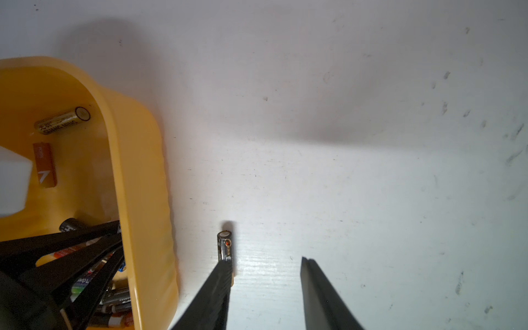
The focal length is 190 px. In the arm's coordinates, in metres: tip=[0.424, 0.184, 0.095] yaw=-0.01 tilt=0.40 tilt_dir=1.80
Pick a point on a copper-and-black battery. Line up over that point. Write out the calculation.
Copper-and-black battery: pixel (224, 242)
Spot straight below the gripper: (272, 214)
Offset right in the image ~ -0.043 m
Offset up in the image ~ -0.021 m
Image right, in the arm's axes = (cos(yaw), sin(yaw)) = (cos(-0.01), sin(-0.01)) = (1.000, -0.010)
Image up, in the arm's axes = (-sin(yaw), cos(yaw)) = (0.010, 1.000)
Move = offset right * image right + offset up * image up = -0.043 * (1.000, -0.010) + (-0.021) * (0.010, 1.000) = (-0.043, -0.021) m
Goal = tip + move = (0.424, 0.184) + (-0.043, -0.021) = (0.381, 0.163) m
Distance to move = sqrt((-0.043)**2 + (-0.021)**2) = 0.048 m
Lined up before moving (within 0.02 m)? 0.048 >= 0.02, so no
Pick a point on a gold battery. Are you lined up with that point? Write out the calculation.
Gold battery: pixel (48, 125)
Spot straight below the gripper: (272, 214)
Offset right in the image ~ -0.214 m
Offset up in the image ~ 0.077 m
Image right, in the arm's axes = (cos(yaw), sin(yaw)) = (cos(-0.01), sin(-0.01)) = (1.000, -0.010)
Image up, in the arm's axes = (-sin(yaw), cos(yaw)) = (0.010, 1.000)
Move = offset right * image right + offset up * image up = -0.214 * (1.000, -0.010) + 0.077 * (0.010, 1.000) = (-0.213, 0.079) m
Goal = tip + move = (0.424, 0.184) + (-0.213, 0.079) = (0.211, 0.263) m
Distance to move = sqrt((-0.213)**2 + 0.079**2) = 0.227 m
Lined up (within 0.02 m)? 0.227 >= 0.02, so no
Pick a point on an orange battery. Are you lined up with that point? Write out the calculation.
Orange battery: pixel (46, 174)
Spot straight below the gripper: (272, 214)
Offset right in the image ~ -0.226 m
Offset up in the image ~ 0.032 m
Image right, in the arm's axes = (cos(yaw), sin(yaw)) = (cos(-0.01), sin(-0.01)) = (1.000, -0.010)
Image up, in the arm's axes = (-sin(yaw), cos(yaw)) = (0.010, 1.000)
Move = offset right * image right + offset up * image up = -0.226 * (1.000, -0.010) + 0.032 * (0.010, 1.000) = (-0.226, 0.034) m
Goal = tip + move = (0.424, 0.184) + (-0.226, 0.034) = (0.198, 0.218) m
Distance to move = sqrt((-0.226)**2 + 0.034**2) = 0.229 m
Lined up (within 0.02 m)? 0.229 >= 0.02, so no
